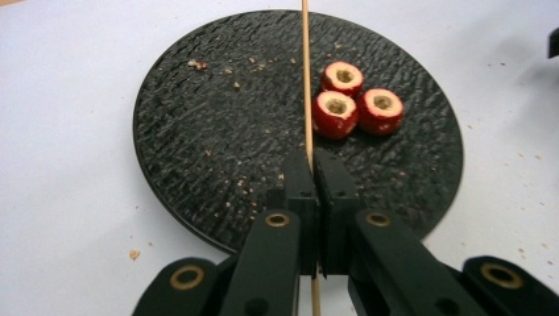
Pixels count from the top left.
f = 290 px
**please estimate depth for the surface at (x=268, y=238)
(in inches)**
Approximately 2.5 in.

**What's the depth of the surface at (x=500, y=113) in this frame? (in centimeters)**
I'd say 23.4 cm.

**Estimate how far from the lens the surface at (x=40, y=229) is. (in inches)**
Looks like 5.9 in.

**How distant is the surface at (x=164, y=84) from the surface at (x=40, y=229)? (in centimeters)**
Just about 10.6 cm.

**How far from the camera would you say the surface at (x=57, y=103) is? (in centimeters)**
The camera is 19.4 cm from the surface at (x=57, y=103).

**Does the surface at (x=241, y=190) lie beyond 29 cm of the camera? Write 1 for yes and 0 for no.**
0

